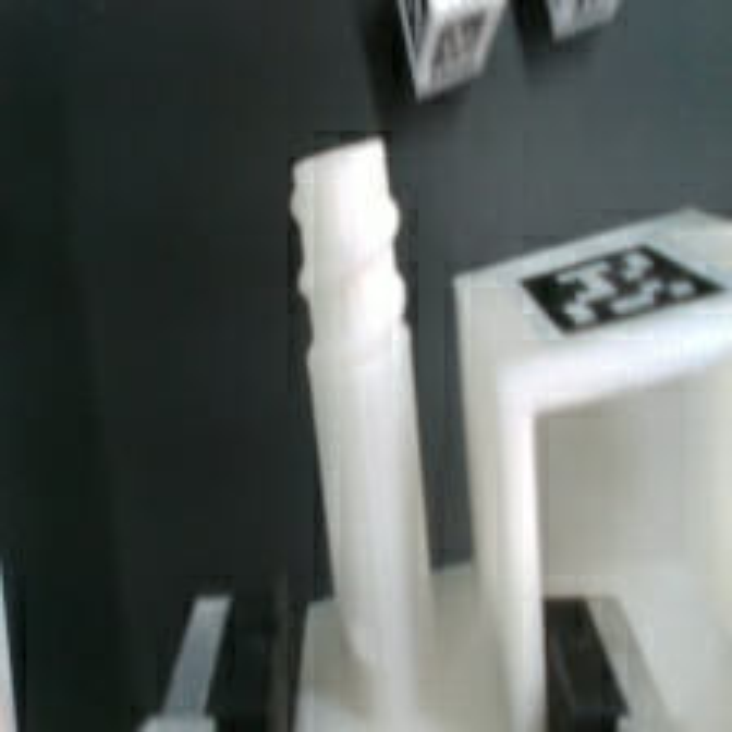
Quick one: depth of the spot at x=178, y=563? 7.0 inches
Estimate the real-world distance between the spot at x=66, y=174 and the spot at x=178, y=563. 3.5 inches
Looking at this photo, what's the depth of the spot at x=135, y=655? 6.8 inches
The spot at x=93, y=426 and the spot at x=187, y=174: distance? 2.4 inches
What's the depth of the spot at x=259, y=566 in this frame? 7.2 inches
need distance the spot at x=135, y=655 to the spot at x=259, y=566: 1.7 inches
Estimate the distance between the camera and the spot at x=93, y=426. 7.0 inches
